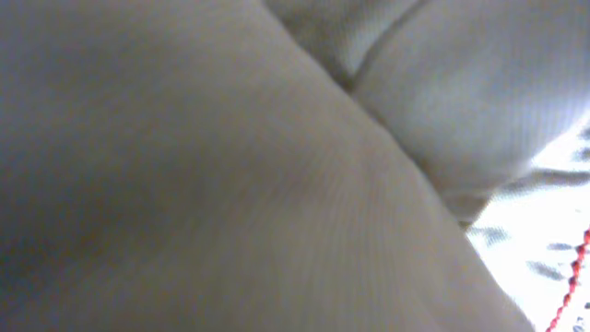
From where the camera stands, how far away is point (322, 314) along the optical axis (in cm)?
5.1
